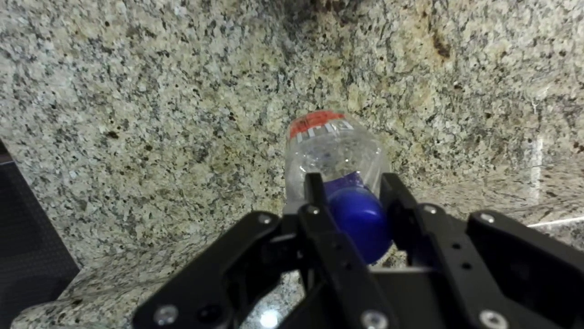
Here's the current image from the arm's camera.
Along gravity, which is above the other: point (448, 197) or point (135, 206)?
point (448, 197)
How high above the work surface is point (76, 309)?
10.7 centimetres
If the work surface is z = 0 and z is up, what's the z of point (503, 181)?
1.8 centimetres
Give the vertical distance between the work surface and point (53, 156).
0.0 centimetres
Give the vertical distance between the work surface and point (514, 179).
1.9 centimetres
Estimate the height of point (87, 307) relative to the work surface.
10.8 centimetres
